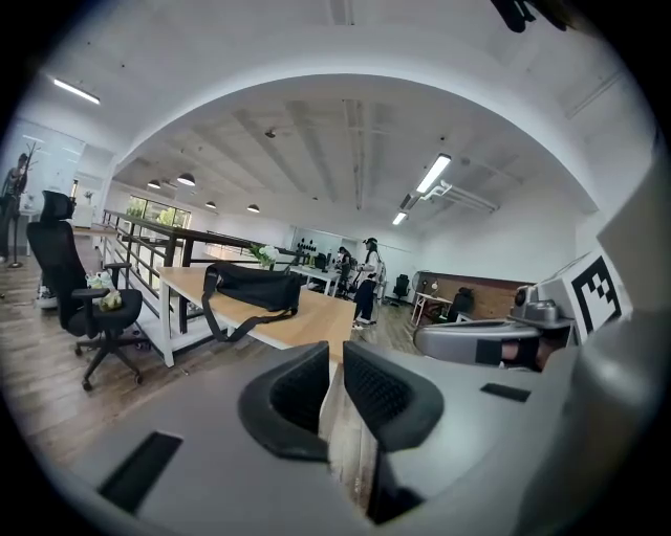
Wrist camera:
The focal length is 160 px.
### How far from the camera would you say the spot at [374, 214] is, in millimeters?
roughly 5651 mm

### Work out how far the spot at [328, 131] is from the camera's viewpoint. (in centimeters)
roughly 251.1 cm

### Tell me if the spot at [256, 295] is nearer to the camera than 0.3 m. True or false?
false

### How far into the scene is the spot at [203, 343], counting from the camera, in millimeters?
roughly 1111 mm

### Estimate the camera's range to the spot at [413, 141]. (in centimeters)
roughly 217.0 cm

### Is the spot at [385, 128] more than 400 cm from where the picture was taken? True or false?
false

